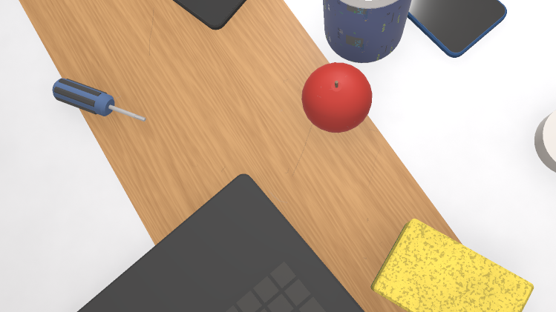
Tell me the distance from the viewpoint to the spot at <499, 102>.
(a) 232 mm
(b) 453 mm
(b) 453 mm
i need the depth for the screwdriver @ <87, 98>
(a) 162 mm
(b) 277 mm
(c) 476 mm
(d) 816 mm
(c) 476 mm
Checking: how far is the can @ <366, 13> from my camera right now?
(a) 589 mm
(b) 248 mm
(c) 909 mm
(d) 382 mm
(d) 382 mm
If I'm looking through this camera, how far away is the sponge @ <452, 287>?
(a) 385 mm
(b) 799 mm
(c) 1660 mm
(a) 385 mm
